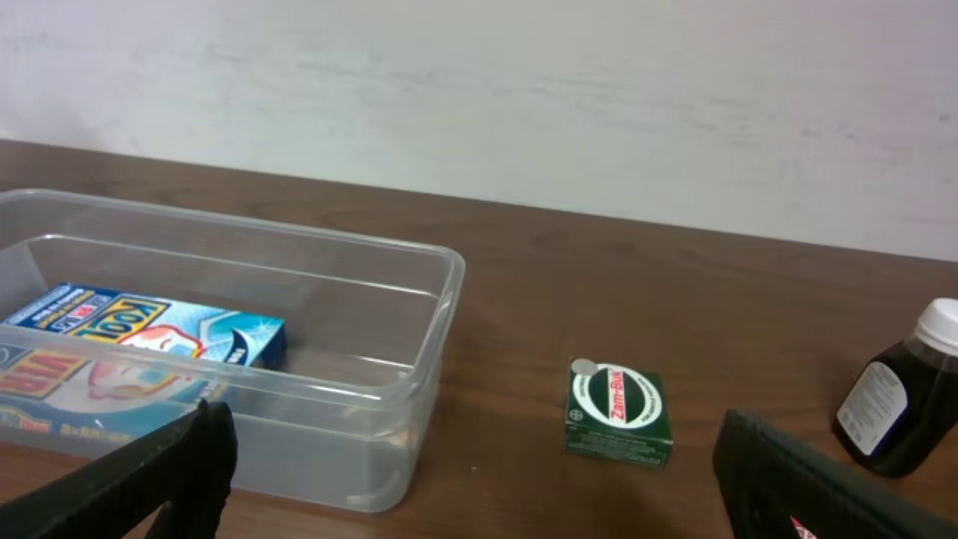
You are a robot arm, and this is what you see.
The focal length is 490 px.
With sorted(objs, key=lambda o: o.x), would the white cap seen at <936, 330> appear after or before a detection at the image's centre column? after
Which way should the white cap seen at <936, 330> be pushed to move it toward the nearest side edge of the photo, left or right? right
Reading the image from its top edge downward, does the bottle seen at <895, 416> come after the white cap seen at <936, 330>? yes
